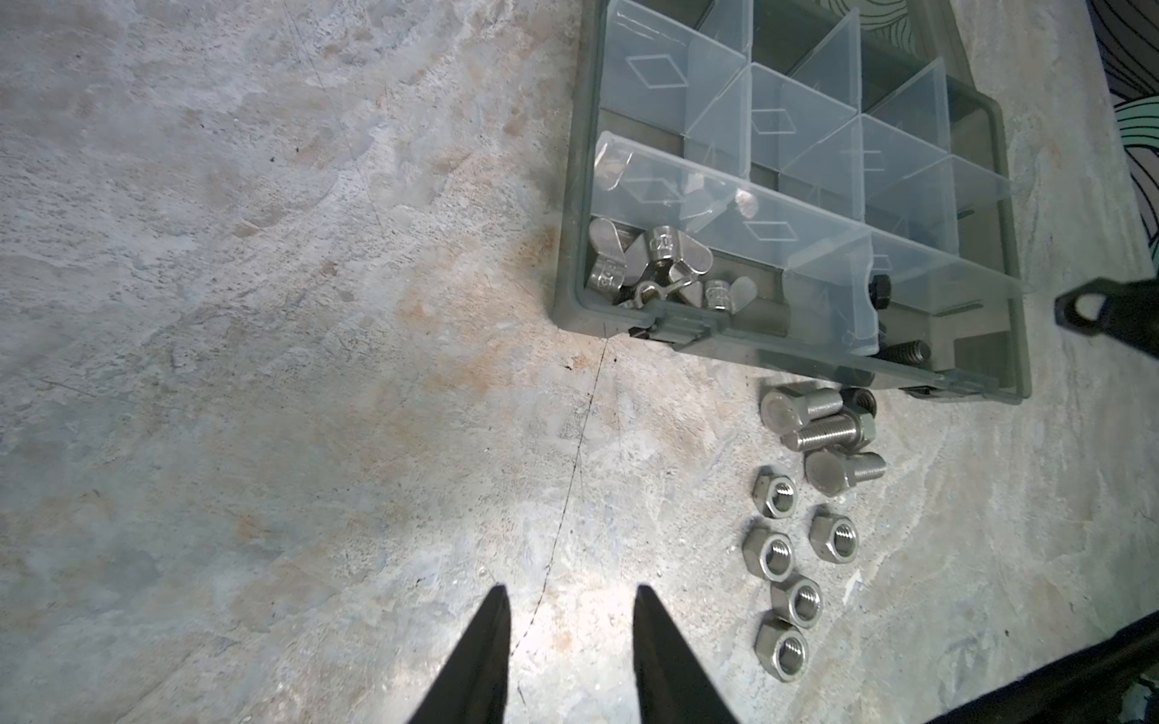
how wide the leading nut at [835, 539] is in cm?
about 2.9 cm
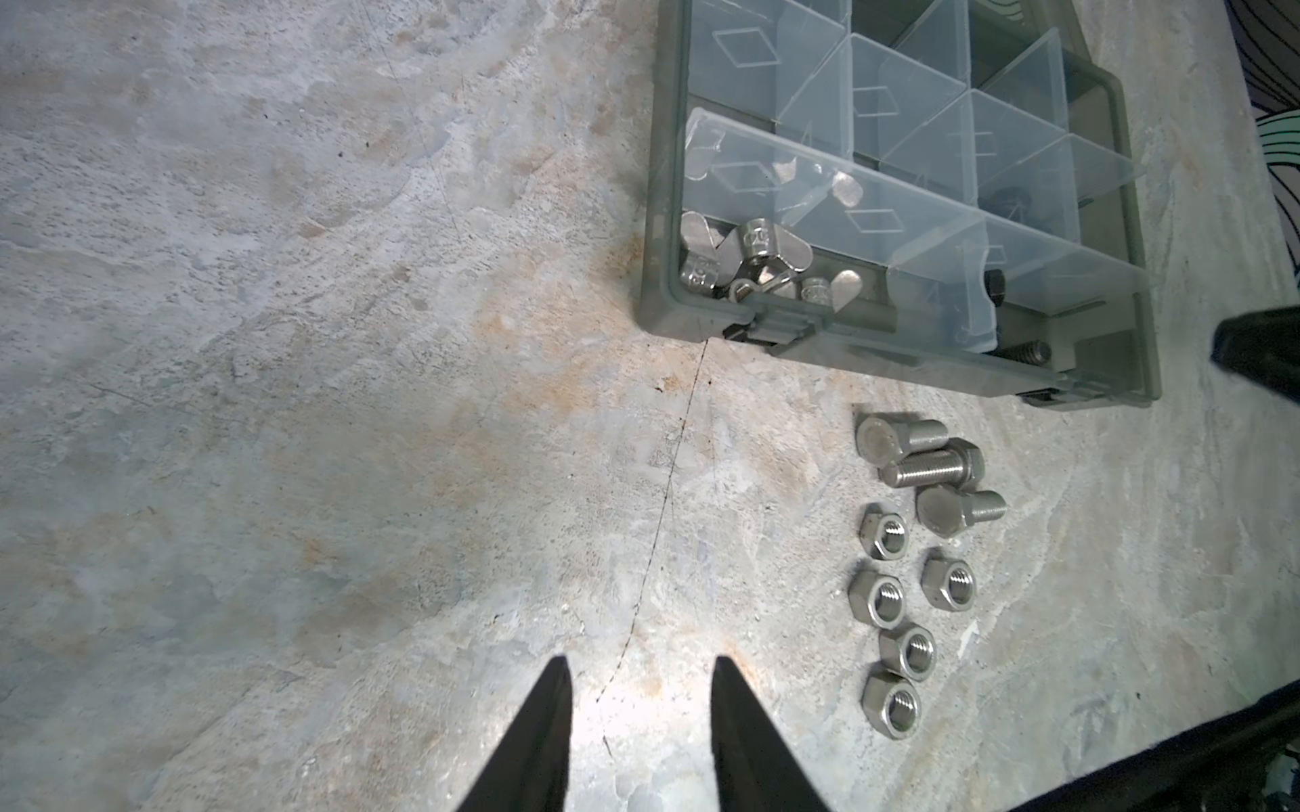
how wide the gripped nut at [891, 703] is in cm?
about 2.8 cm
